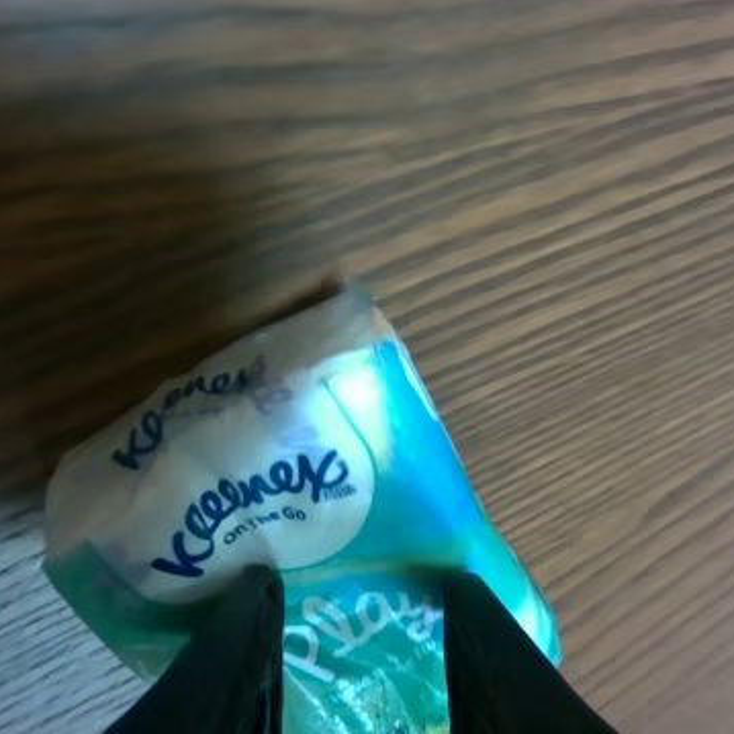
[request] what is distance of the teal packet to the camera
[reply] about 8.6 cm
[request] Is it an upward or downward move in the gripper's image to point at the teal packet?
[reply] up
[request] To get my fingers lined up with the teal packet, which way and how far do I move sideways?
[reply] left: 1.3 cm
